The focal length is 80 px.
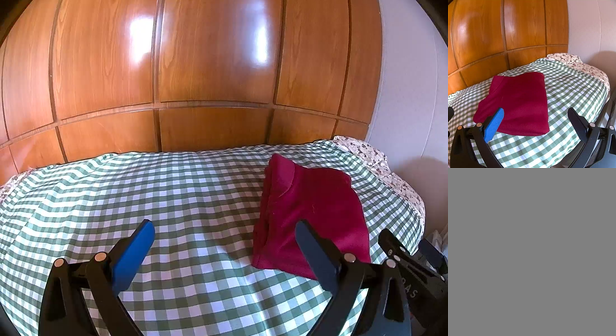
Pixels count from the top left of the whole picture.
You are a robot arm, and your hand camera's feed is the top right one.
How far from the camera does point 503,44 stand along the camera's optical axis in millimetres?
505

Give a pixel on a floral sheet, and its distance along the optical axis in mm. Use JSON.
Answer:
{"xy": [581, 64], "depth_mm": 634}

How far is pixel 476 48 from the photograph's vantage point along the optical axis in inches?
15.84

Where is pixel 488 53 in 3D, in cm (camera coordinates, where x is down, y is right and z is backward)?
(-21.6, -30.6, -46.9)

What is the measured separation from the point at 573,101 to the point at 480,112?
301 mm

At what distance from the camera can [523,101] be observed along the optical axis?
18.7cm

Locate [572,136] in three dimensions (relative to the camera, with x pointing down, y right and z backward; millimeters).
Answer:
(146, 113, -169)

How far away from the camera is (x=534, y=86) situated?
235mm

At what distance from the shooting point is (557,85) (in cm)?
35.9

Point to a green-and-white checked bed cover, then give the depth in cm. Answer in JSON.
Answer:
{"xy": [572, 90], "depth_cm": 31.8}

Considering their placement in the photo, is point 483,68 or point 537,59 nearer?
point 483,68

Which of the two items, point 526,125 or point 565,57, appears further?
point 565,57

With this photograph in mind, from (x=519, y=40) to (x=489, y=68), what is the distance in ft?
1.010

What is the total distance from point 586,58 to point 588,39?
0.841 feet

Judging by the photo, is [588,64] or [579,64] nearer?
[579,64]

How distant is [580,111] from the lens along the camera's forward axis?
22.7 cm

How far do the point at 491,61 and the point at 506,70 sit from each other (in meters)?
0.143

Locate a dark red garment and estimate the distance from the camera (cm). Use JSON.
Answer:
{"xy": [520, 103], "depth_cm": 18.5}

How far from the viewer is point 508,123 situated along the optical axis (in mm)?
160

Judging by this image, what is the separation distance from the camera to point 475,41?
1.228 ft

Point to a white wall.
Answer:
[600, 32]
